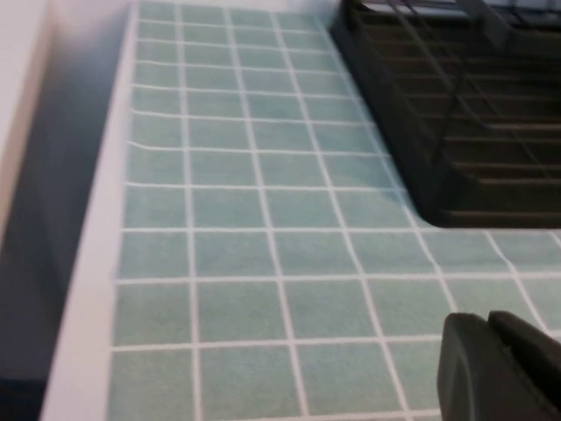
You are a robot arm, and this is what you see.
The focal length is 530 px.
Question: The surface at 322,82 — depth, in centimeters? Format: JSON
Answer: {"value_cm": 53.1}

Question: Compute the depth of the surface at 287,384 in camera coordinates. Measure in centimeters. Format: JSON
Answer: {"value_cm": 29.3}

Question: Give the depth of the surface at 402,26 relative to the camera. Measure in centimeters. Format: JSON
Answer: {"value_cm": 61.0}

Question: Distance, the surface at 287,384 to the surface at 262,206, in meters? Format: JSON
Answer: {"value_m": 0.141}

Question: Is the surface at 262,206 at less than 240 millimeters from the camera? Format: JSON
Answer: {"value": false}

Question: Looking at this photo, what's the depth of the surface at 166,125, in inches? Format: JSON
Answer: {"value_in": 17.1}

